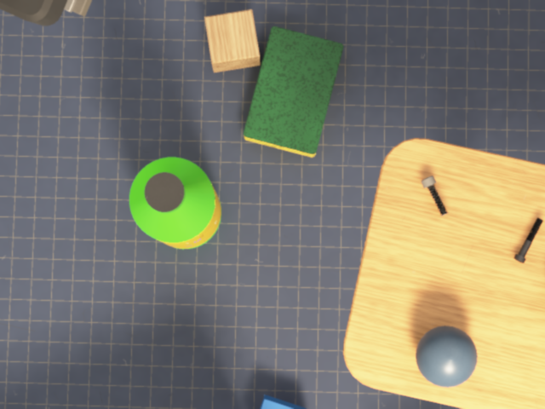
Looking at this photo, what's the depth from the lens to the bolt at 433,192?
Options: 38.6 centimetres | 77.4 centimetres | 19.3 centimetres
77.4 centimetres
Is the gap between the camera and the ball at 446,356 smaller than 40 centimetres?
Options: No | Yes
No
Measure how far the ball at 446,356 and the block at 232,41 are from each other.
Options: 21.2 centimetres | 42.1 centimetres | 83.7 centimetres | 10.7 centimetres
42.1 centimetres
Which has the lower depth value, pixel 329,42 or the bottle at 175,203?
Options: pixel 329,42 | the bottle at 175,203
the bottle at 175,203
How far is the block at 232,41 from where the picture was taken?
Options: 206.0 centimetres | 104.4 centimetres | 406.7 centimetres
104.4 centimetres
